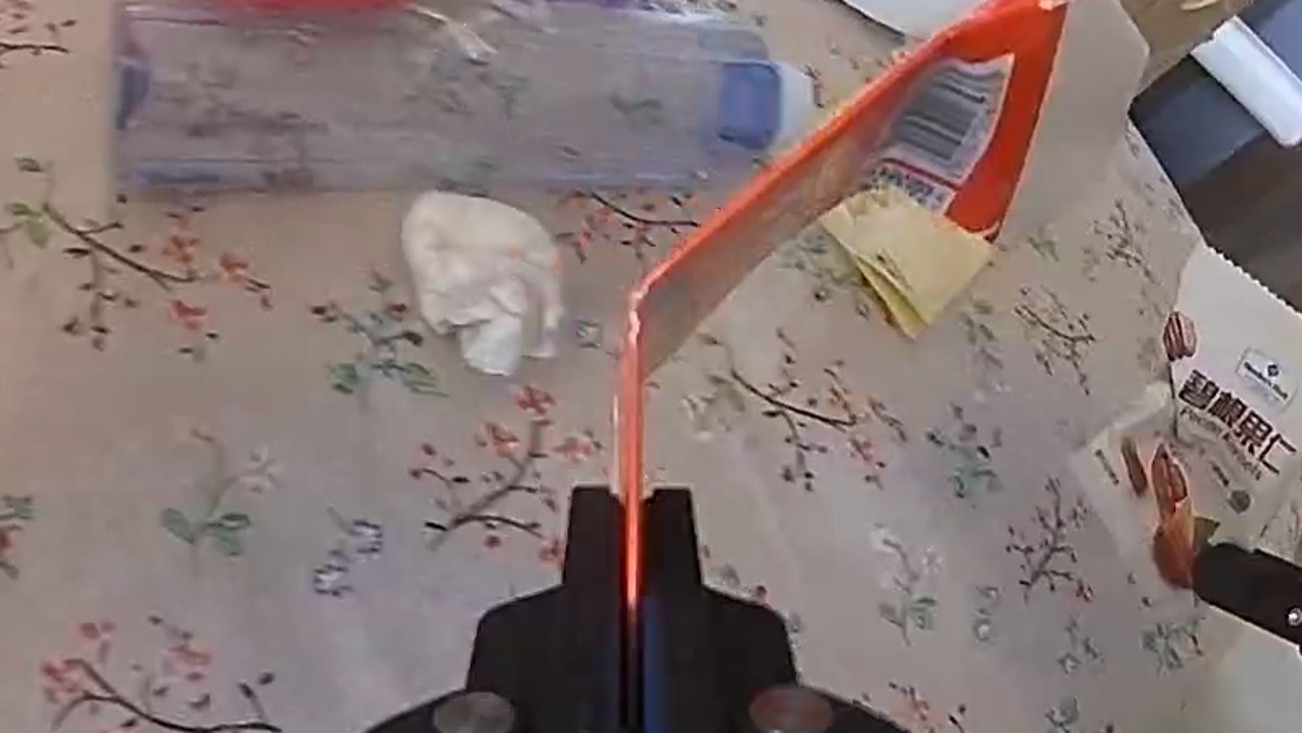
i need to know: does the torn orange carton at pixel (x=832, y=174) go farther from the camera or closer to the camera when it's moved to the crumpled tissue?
farther
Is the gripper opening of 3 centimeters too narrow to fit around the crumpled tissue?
yes
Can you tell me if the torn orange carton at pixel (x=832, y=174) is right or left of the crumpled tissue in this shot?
right
